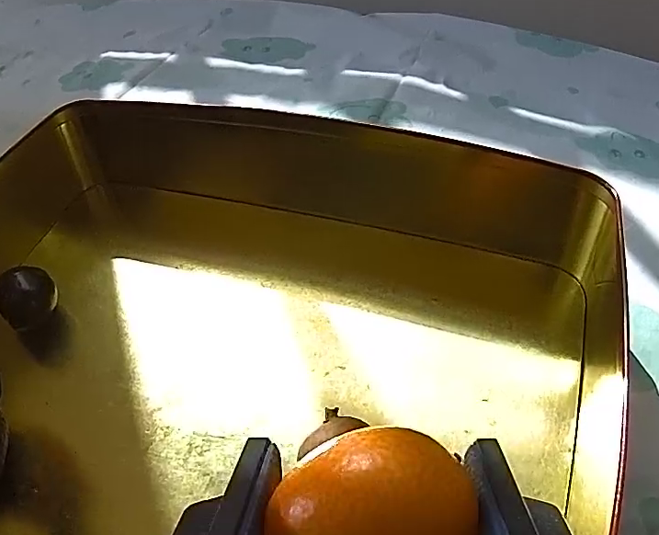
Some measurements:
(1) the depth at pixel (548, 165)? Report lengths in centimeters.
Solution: 18.0 centimeters
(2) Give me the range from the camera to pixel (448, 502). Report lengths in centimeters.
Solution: 9.1 centimeters
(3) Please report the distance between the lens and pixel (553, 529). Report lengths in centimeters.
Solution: 8.0 centimeters
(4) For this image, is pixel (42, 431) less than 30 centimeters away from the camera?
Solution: Yes
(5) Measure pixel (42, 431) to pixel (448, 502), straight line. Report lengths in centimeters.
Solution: 14.7 centimeters
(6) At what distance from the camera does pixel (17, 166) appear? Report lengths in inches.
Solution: 8.4 inches
